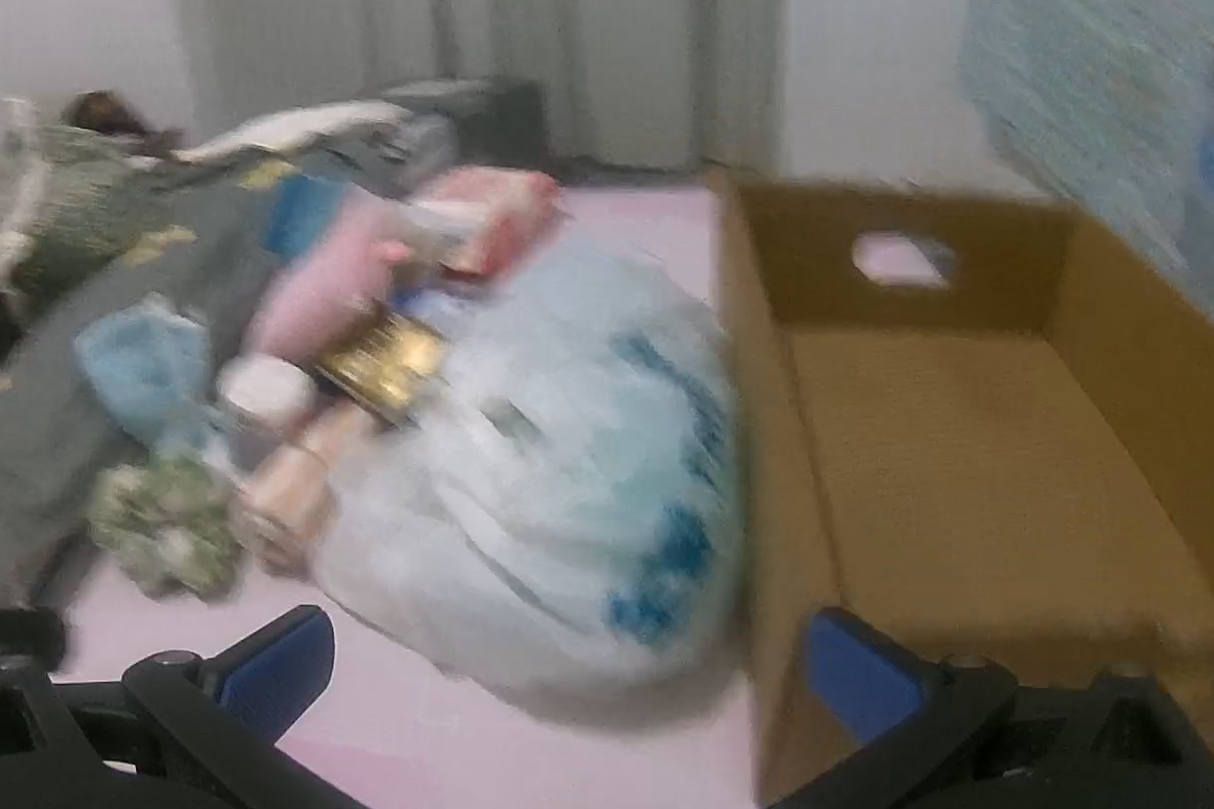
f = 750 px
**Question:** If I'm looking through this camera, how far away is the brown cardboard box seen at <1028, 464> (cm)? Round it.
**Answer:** Estimated at 38 centimeters.

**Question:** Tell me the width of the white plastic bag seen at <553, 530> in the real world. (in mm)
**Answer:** My estimate is 194 millimeters.

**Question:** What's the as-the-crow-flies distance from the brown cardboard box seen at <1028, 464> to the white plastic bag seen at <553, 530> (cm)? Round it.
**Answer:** It's about 30 centimeters.

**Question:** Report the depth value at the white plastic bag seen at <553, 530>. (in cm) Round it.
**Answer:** It's 27 centimeters away.

